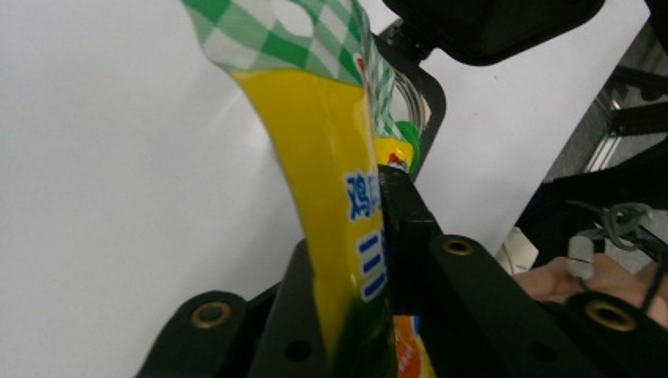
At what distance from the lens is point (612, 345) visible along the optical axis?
0.052 metres

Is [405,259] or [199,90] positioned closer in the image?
[405,259]

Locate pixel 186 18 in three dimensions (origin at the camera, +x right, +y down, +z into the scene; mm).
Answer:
(-96, -111, 220)

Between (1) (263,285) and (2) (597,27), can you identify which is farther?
(2) (597,27)

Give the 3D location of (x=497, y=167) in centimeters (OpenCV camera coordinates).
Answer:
(14.8, -2.0, 30.9)

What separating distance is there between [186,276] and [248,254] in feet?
0.138

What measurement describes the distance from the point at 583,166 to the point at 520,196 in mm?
1324

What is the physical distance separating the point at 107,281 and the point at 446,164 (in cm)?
26.2

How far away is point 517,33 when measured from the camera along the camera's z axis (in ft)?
0.495

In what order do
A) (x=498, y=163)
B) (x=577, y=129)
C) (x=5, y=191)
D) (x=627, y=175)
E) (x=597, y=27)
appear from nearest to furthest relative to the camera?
(x=5, y=191) → (x=498, y=163) → (x=597, y=27) → (x=627, y=175) → (x=577, y=129)

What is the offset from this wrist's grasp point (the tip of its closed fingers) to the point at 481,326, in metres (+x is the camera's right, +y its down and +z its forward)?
(0.013, 0.019, -0.059)

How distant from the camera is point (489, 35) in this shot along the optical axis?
15.9 cm

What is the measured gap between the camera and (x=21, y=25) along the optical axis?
0.633 ft

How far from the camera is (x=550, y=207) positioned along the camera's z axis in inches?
16.02

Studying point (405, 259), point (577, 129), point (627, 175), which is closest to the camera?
point (405, 259)

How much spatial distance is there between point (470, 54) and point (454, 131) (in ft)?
0.410

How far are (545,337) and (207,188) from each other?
215mm

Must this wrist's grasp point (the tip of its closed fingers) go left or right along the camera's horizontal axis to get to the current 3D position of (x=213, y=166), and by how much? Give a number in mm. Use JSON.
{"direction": "left", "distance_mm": 91}

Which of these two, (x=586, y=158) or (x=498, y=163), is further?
(x=586, y=158)

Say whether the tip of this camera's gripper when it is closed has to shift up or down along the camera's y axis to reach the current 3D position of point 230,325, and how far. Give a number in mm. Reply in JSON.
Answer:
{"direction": "down", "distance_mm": 21}

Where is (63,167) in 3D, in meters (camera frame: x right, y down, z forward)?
(-0.161, -0.013, 0.202)

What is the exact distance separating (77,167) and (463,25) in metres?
0.229

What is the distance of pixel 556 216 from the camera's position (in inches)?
15.58

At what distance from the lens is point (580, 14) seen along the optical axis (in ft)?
0.420

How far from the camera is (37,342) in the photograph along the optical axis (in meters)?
0.203

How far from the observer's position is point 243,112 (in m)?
0.235

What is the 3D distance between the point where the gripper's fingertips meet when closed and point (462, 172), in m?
0.212
